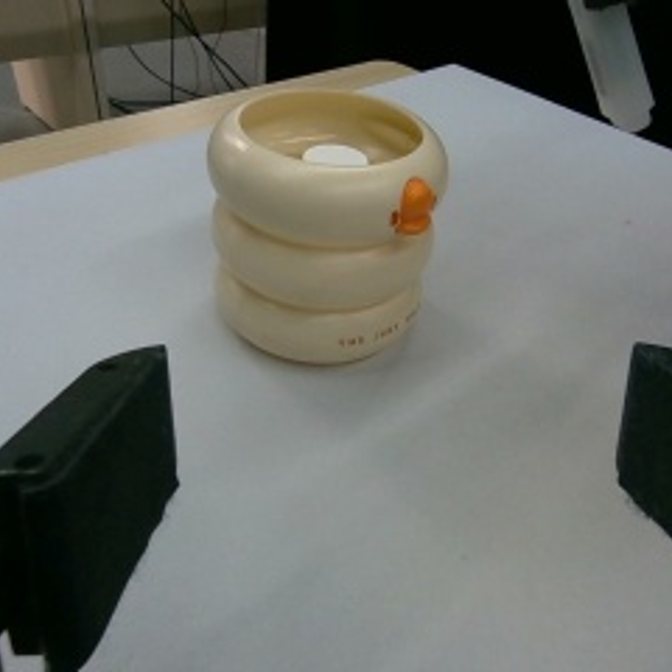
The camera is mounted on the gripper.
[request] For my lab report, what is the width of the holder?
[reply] Approx. 9.2 cm.
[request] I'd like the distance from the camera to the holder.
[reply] Approx. 22.9 cm.
